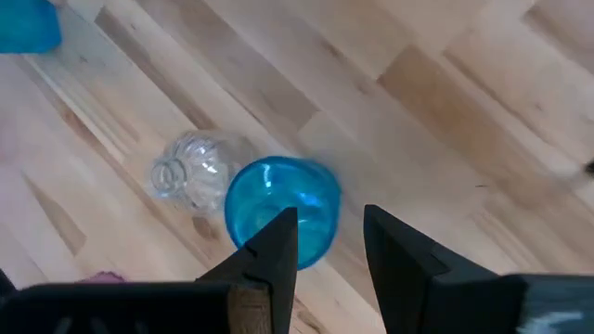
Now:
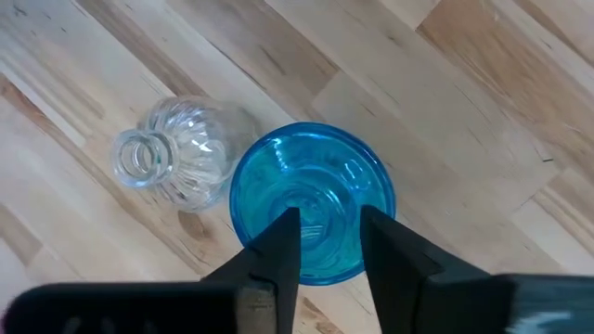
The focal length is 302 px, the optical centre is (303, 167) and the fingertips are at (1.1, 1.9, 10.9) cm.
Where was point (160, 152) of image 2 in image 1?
[178, 173]
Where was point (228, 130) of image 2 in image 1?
[230, 155]
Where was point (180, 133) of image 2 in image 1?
[194, 158]
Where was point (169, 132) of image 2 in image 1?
[186, 157]
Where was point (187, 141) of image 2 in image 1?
[199, 164]
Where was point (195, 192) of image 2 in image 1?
[203, 202]
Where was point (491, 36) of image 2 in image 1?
[434, 88]
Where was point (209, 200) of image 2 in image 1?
[213, 208]
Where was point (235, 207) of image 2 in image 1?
[228, 216]
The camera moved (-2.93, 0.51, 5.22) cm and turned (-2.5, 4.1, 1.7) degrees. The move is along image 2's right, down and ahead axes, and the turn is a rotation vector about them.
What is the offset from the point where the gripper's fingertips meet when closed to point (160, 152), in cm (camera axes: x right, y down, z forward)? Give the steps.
Same point in image 1: (178, 173)
Lens distortion: small
With the camera's turn undone = (178, 173) rotated by (2.5, -4.1, -1.7) degrees = (152, 164)
Parallax in y = 164 - 152 = 12 px
Pixels from centre = 164 - 167 = -3 px
Depth = (focal length * move down - pixels from centre * move ahead) / parallax = (302 * 0.51 - (-3) * 5.22) / 12 = (154.02 - (-15.66)) / 12 = 169.68 / 12 = 14.1 cm
Right of the camera = (x - centre x) * depth / focal length = (160 - 303) * 14.1 / 302 = -6.7 cm
Down from the camera = (y - centre y) * depth / focal length = (152 - 167) * 14.1 / 302 = -0.7 cm
Offset = (right, down, depth) - fingertips = (-6.7, -0.7, 14.1) - (1.1, 1.9, 10.9) = (-7.8, -2.6, 3.2) cm
If I closed now, would that point be between the fingertips? no
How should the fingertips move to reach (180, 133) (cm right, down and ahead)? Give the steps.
Same point in image 1: (194, 158)
Lens distortion: small
With the camera's turn undone = (194, 158) rotated by (2.5, -4.1, -1.7) degrees = (168, 148)
Parallax in y = 148 - 133 = 15 px
Pixels from centre = 148 - 167 = -19 px
Depth = (focal length * move down - pixels from centre * move ahead) / parallax = (302 * 0.51 - (-19) * 5.22) / 15 = (154.02 - (-99.18)) / 15 = 253.2 / 15 = 16.9 cm
Right of the camera = (x - centre x) * depth / focal length = (180 - 303) * 16.9 / 302 = -6.9 cm
Down from the camera = (y - centre y) * depth / focal length = (133 - 167) * 16.9 / 302 = -1.9 cm
Offset = (right, down, depth) - fingertips = (-6.9, -1.9, 16.9) - (1.1, 1.9, 10.9) = (-8.0, -3.8, 6.0) cm
If I closed now, would that point be between the fingertips? no
